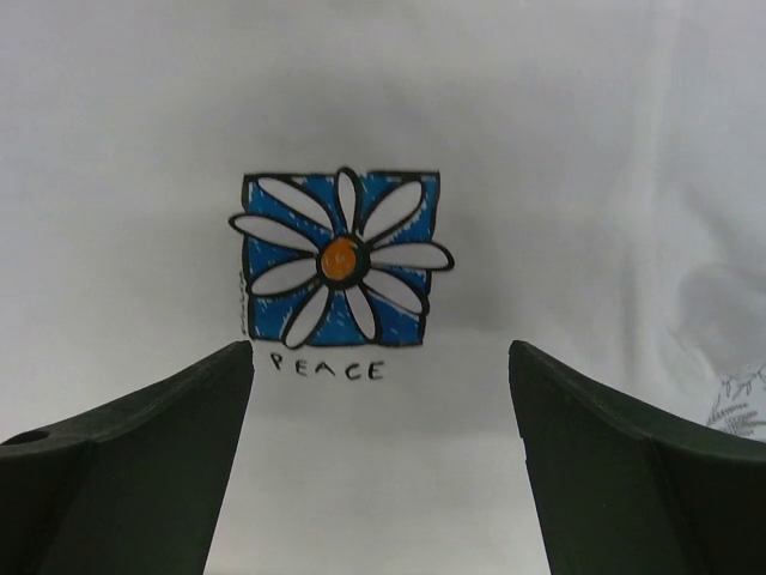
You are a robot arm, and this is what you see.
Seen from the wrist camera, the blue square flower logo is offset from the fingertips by 15 mm left.
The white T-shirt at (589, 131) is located 105 mm from the end effector's fingertips.
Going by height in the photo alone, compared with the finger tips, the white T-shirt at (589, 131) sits higher.
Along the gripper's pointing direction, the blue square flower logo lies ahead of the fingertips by 48 mm.
